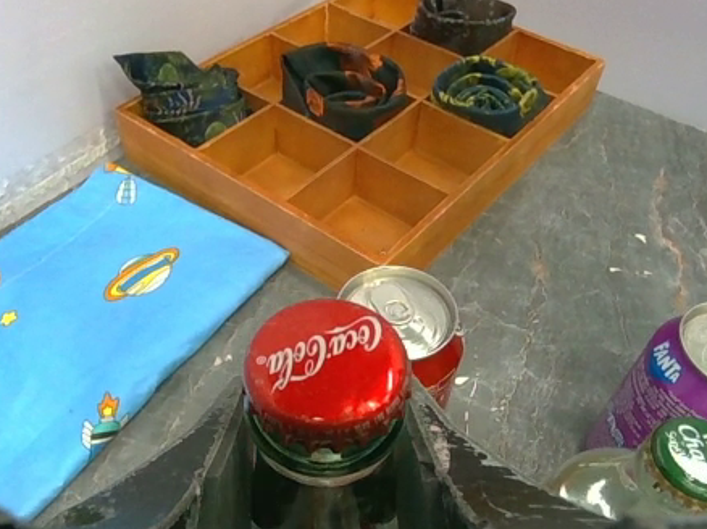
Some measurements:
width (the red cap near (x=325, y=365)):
2.7 centimeters.
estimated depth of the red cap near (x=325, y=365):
10.0 centimeters.
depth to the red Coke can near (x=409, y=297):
28.4 centimeters.
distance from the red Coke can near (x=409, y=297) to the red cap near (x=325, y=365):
18.7 centimeters.
